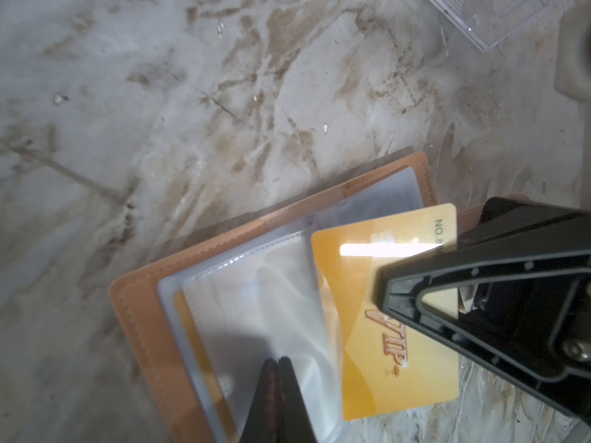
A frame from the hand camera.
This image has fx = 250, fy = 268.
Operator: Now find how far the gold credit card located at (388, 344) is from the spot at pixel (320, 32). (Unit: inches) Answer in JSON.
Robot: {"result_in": 5.4}
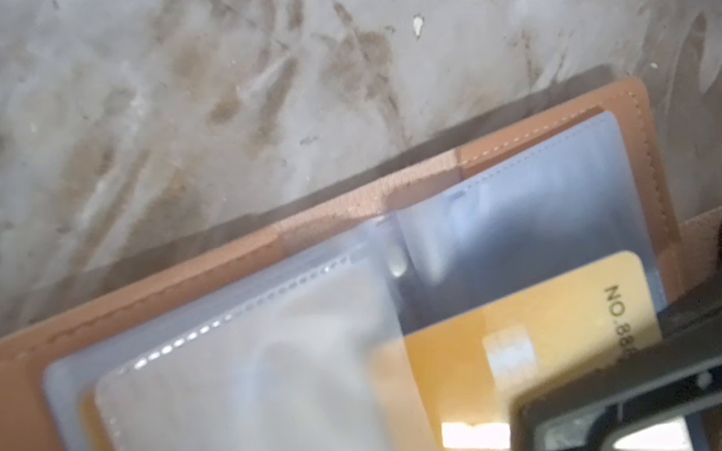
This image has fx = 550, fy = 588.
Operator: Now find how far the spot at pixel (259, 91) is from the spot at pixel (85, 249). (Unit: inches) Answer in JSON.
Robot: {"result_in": 1.6}
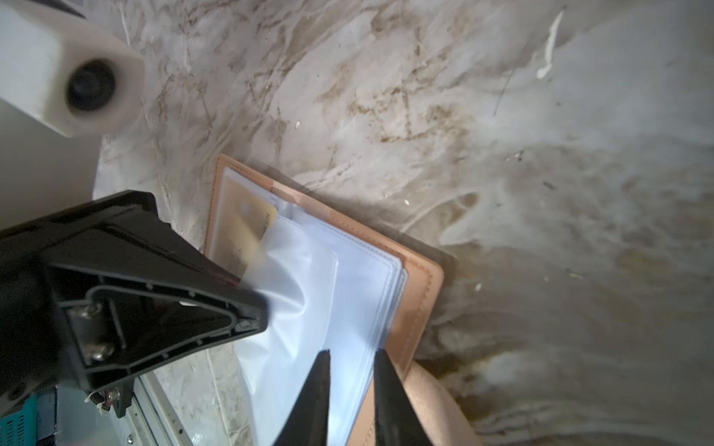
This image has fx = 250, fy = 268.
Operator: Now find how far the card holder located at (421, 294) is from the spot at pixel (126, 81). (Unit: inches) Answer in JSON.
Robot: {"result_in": 5.4}
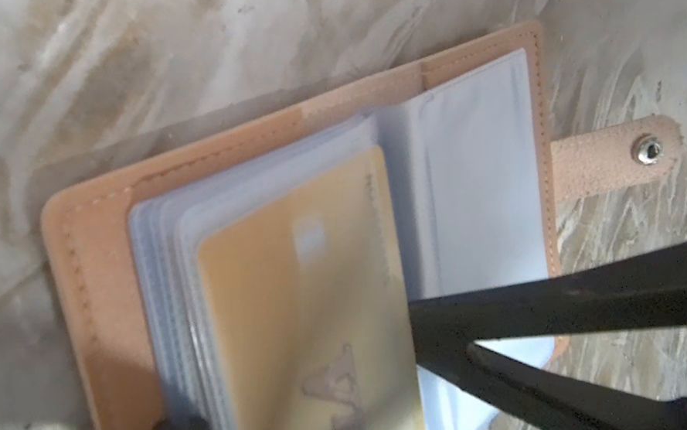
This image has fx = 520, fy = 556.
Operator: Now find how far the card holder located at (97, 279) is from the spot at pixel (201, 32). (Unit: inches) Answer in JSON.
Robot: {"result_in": 1.9}
